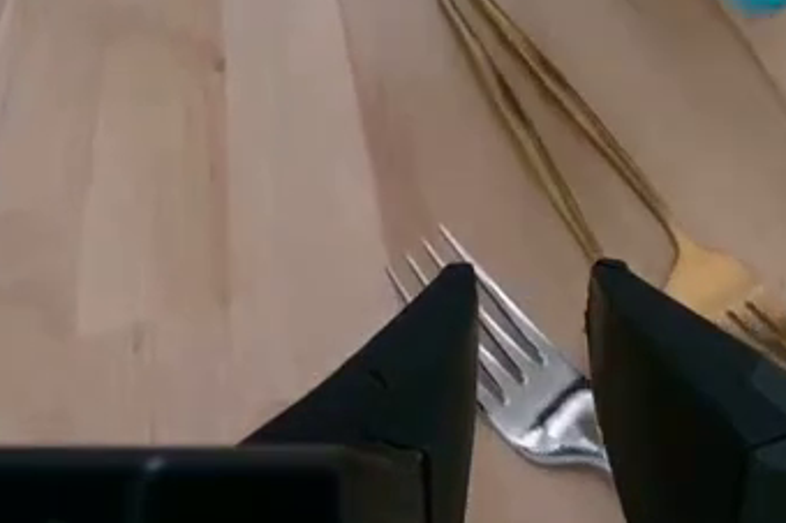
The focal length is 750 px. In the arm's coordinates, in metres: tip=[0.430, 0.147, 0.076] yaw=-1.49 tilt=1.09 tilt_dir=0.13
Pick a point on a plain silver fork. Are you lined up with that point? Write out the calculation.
Plain silver fork: at (509, 389)
Where the gripper would land if it went straight down: (551, 490)
Gap right in the picture ≈ -0.008 m
Gap up in the picture ≈ 0.024 m
Picture right, in the arm's axes = (cos(yaw), sin(yaw)) = (cos(-1.49), sin(-1.49)) = (0.081, -0.997)
Picture up, in the arm's axes = (-sin(yaw), cos(yaw)) = (0.997, 0.081)
Move = gap right × picture right + gap up × picture up = -0.008 × (0.081, -0.997) + 0.024 × (0.997, 0.081) = (0.023, 0.010) m
New position = tip + move = (0.430, 0.147) + (0.023, 0.010) = (0.453, 0.157) m
Distance to move = √(0.023² + 0.010²) = 0.025 m
Lined up (within 0.02 m)? 0.025 ≥ 0.02, so no
